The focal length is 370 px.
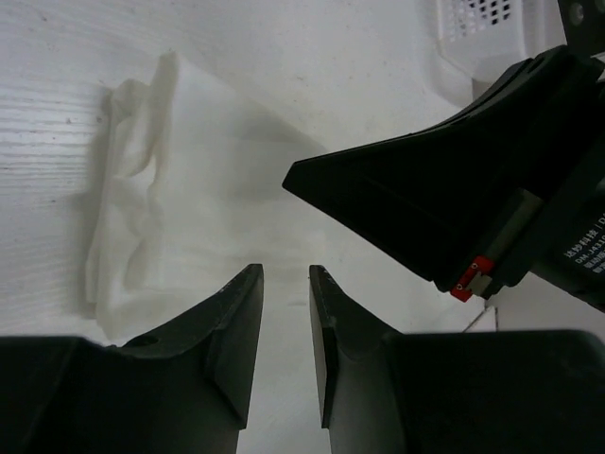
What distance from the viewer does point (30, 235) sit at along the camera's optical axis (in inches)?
6.02

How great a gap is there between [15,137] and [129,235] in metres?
0.06

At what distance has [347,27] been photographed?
0.34 m

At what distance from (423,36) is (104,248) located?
1.570 feet

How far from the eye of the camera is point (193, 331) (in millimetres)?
81

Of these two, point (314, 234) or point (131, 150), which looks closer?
point (131, 150)

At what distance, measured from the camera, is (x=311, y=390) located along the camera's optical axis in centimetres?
29.4

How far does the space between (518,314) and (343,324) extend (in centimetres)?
74.6

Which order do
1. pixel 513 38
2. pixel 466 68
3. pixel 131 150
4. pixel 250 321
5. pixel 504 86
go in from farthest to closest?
pixel 466 68, pixel 513 38, pixel 131 150, pixel 504 86, pixel 250 321

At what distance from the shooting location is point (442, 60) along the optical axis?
53.1 centimetres

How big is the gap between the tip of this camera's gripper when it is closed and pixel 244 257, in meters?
0.10

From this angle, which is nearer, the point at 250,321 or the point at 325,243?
the point at 250,321

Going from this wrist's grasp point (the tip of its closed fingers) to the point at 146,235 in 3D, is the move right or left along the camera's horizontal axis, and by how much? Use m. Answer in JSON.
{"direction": "left", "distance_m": 0.073}

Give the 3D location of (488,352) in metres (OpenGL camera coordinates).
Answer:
(0.017, -0.011, -0.033)

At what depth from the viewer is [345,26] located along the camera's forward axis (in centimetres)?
33.7

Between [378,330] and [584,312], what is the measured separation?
72.9 cm

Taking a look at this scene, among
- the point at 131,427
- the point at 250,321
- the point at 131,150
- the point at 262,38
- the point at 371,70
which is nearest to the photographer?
the point at 131,427

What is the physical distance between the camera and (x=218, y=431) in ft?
0.25

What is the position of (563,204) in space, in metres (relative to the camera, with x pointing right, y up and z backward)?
(0.096, 0.010, -0.130)

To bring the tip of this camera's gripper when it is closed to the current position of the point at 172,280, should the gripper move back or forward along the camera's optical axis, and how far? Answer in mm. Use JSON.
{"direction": "forward", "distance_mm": 53}

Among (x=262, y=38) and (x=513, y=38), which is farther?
(x=513, y=38)

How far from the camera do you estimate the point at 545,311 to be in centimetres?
66.1

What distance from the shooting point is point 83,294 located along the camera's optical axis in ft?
0.55

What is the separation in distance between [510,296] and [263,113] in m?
0.65

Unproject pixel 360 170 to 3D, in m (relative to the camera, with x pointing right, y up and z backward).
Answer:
(0.029, 0.028, -0.165)

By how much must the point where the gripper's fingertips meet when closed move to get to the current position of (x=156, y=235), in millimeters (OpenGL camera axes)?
(-69, 15, -46)
